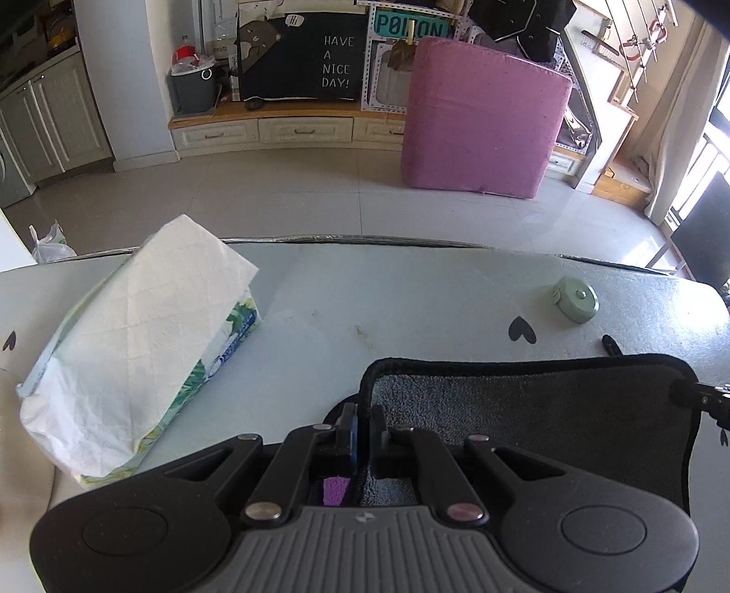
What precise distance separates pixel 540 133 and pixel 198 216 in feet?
5.432

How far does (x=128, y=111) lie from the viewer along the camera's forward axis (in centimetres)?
119.9

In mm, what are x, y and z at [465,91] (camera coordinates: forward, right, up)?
(1116, 426, 1010)

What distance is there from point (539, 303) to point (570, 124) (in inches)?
75.28

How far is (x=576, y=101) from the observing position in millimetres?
1264

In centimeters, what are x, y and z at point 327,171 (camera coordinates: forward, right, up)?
(153.1, -17.6, 79.0)

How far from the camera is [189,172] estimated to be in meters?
1.481

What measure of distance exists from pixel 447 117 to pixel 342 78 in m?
0.575

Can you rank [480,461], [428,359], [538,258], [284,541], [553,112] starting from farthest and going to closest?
[553,112]
[538,258]
[428,359]
[480,461]
[284,541]

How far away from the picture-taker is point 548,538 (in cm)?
4.8

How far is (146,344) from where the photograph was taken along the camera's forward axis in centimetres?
16.6

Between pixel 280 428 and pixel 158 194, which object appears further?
pixel 158 194

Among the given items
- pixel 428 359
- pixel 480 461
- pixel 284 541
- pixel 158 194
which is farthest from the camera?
pixel 158 194

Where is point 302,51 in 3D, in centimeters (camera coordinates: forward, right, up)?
(118.1, -29.1, 132.7)

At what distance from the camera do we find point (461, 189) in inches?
60.63

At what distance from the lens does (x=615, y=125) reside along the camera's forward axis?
1314mm

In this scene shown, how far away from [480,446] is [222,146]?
1.945 meters

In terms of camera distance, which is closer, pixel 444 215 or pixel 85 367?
pixel 85 367

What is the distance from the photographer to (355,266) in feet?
0.942

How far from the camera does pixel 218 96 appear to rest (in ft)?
4.604

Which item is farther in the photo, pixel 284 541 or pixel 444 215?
pixel 444 215

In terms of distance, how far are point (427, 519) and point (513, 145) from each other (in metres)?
1.729

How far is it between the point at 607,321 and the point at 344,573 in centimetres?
35.8
